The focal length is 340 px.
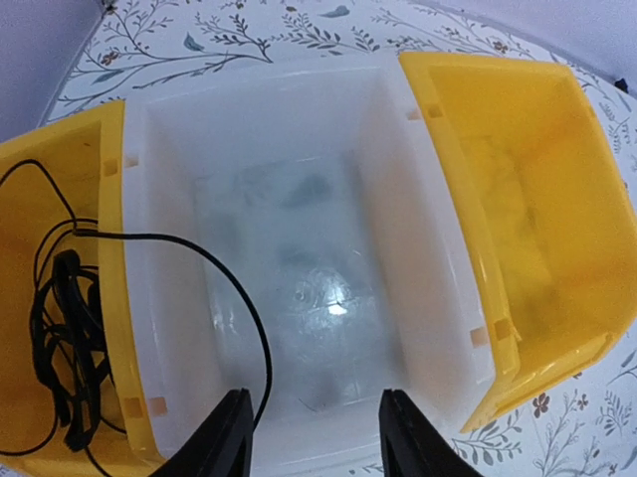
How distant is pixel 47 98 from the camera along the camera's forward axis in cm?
25.4

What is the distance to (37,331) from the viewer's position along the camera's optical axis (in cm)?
14.3

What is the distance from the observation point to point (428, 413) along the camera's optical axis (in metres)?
0.134

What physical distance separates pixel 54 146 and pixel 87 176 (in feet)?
0.105

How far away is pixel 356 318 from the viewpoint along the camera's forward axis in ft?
0.586

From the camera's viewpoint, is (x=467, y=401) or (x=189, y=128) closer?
(x=467, y=401)

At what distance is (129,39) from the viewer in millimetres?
224

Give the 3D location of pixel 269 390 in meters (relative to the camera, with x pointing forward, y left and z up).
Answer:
(0.166, 0.024, -0.083)

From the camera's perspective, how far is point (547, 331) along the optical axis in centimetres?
18.2

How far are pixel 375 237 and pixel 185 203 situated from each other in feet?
0.343

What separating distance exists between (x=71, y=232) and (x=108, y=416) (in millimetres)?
116

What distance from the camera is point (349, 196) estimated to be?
0.195 meters

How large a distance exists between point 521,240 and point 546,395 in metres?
0.109

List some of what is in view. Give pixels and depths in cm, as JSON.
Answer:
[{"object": "white bin", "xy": [398, 199], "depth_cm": 14.7}]

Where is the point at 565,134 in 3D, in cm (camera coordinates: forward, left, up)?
(15.8, -14.9, 5.9)

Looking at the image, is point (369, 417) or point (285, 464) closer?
point (285, 464)

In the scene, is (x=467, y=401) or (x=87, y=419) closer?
(x=467, y=401)

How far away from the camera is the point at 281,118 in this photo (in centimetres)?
15.4
